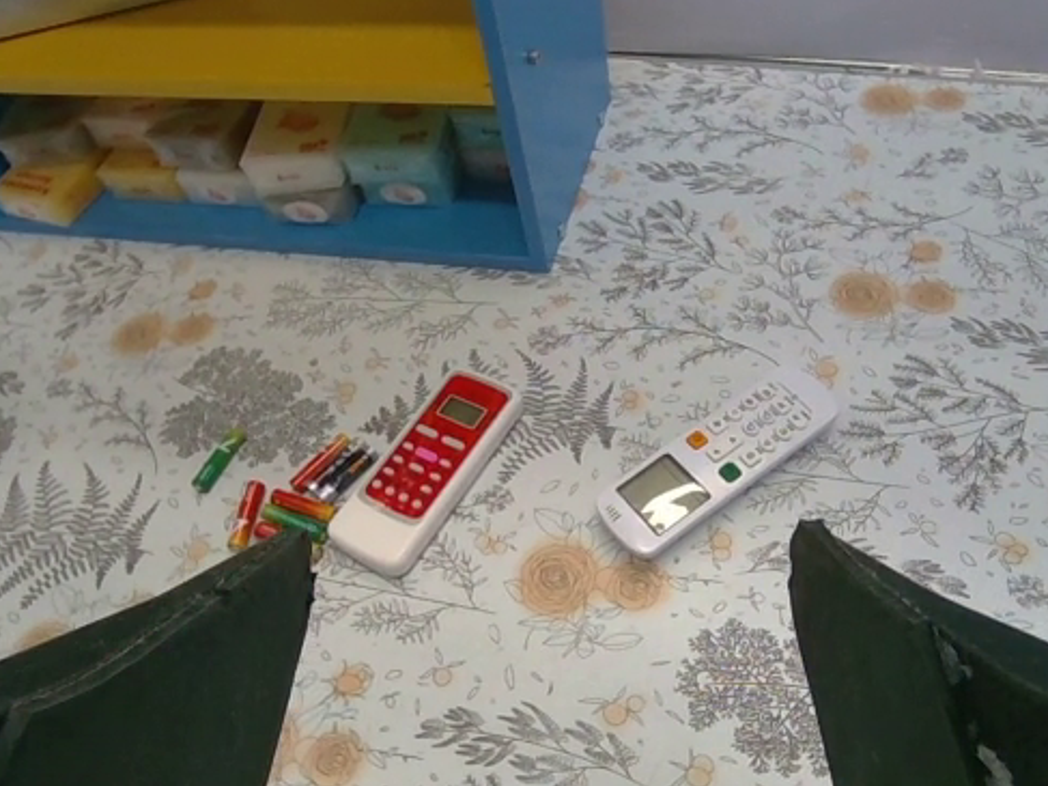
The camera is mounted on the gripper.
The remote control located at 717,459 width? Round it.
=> 4 centimeters.
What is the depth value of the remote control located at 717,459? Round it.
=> 45 centimeters.
